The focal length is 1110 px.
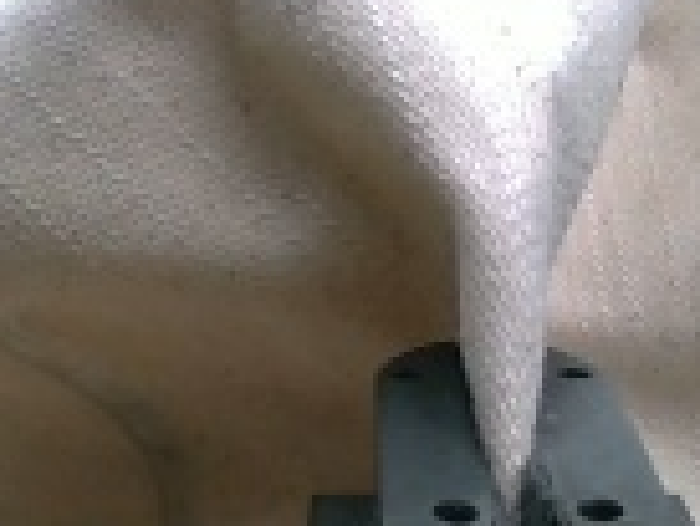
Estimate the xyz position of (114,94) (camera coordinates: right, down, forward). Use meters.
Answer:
(-0.024, -0.017, 0.118)

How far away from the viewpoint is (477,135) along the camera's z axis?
0.328 feet

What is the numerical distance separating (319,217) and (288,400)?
0.031 meters

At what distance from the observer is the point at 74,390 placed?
0.144m

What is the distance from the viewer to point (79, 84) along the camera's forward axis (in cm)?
11.8

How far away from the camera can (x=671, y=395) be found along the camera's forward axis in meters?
0.163

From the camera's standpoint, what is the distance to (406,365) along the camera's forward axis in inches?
4.44

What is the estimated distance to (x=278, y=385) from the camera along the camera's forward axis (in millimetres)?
138

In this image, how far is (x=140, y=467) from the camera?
15.2cm

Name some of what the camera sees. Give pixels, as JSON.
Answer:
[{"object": "cap", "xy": [309, 273]}]

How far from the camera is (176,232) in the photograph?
0.117 metres

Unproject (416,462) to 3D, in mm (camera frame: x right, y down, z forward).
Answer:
(5, 16, 88)
